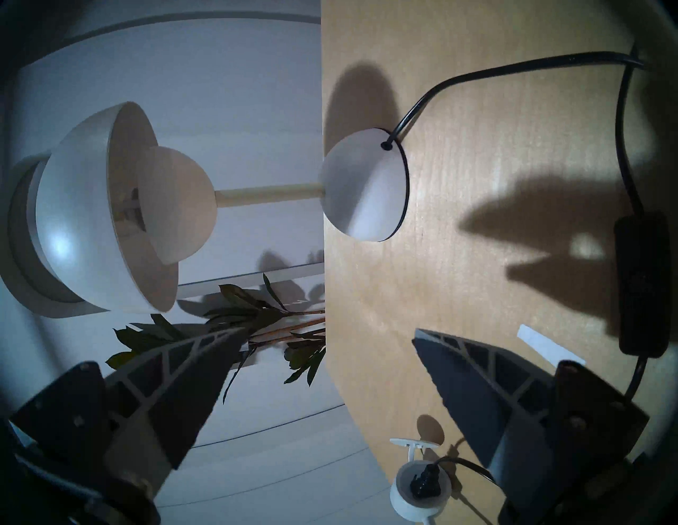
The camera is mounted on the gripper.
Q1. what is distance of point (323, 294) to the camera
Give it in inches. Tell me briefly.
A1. Its depth is about 61.7 inches.

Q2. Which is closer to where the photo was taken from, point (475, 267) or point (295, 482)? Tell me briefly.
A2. Should be point (475, 267).

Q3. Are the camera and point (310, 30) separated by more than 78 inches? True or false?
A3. false

